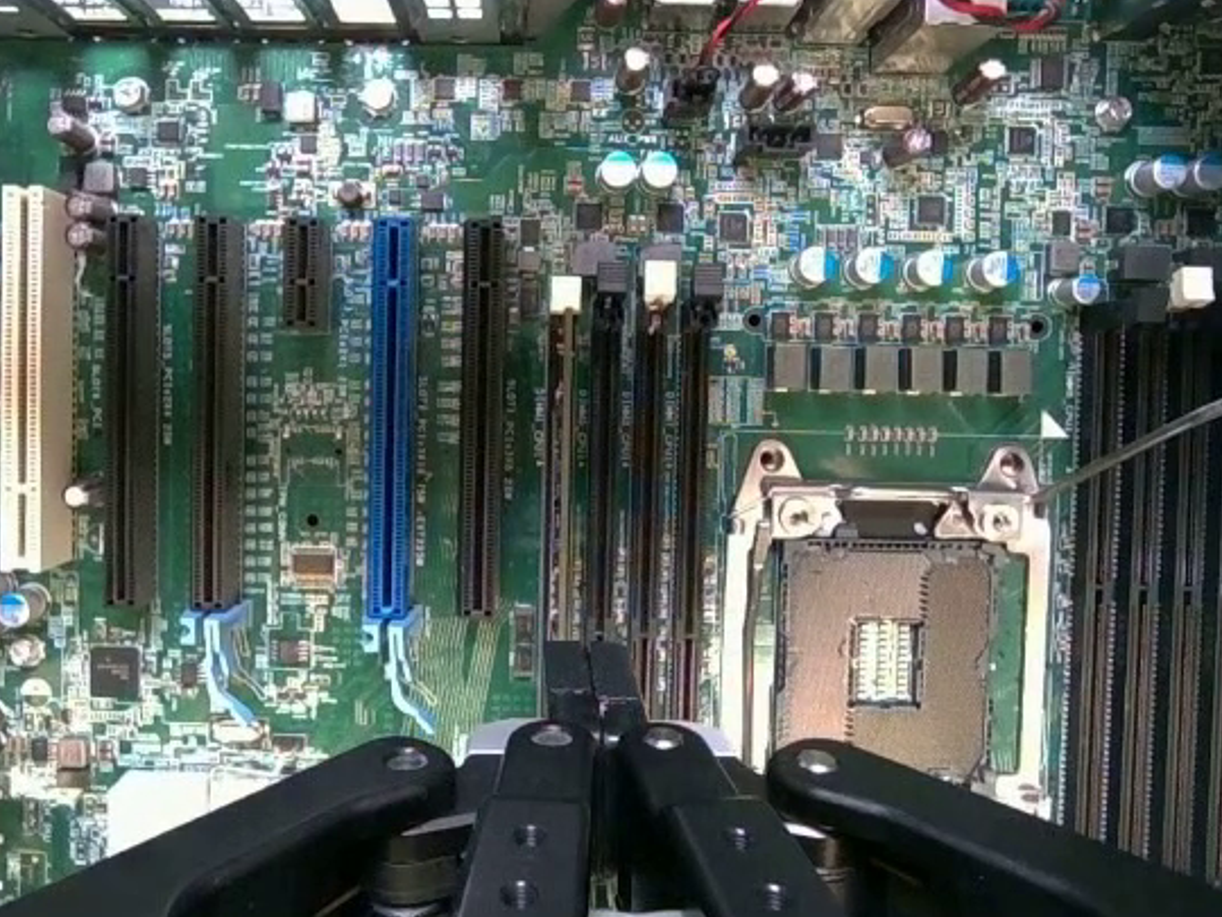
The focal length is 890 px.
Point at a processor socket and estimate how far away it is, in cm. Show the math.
Position in the image: (904, 644)
Opposite edges: (721, 624), (1047, 631)
Span in pixels = √((1047 - 721)² + (631 - 624)²) = 326 px
Real span ≈ 7.7 cm
Depth = focal length × real span / span in pixels = 890 × 7.7 / 326 = 21.0 cm
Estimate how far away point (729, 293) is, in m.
0.207
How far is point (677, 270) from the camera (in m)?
0.199
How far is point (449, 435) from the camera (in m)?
0.209
